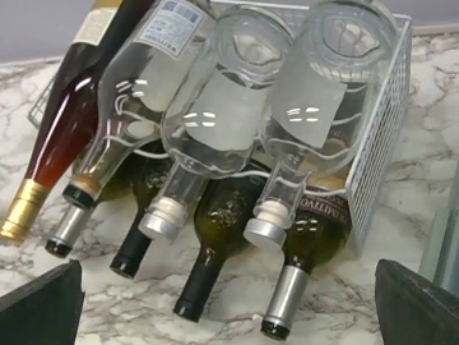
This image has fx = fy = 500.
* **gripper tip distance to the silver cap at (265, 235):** 24.1 centimeters
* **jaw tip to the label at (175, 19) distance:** 41.7 centimeters
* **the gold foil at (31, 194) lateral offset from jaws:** left 21.0 centimeters
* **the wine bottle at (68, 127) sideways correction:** left 17.8 centimeters
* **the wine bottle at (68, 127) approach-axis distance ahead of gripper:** 32.0 centimeters
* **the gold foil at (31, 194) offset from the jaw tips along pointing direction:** 25.5 centimeters
